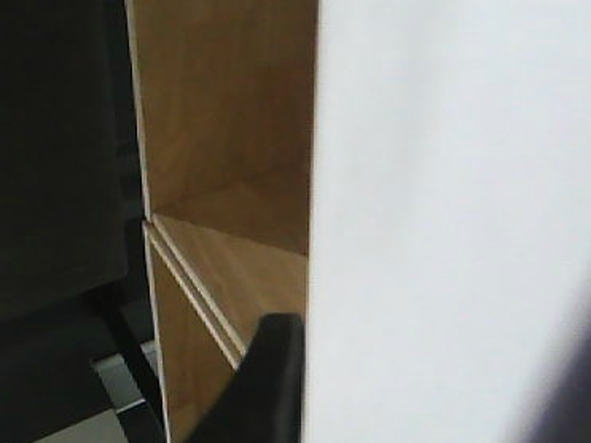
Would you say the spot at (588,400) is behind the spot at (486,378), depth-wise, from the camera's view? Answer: yep
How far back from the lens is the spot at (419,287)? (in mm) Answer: 109
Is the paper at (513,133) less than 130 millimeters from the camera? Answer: yep
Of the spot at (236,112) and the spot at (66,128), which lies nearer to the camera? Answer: spot at (236,112)
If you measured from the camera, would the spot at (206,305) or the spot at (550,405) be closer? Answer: spot at (550,405)
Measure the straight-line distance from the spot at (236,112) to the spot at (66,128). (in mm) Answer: 668
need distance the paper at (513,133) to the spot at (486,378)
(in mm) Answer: 30
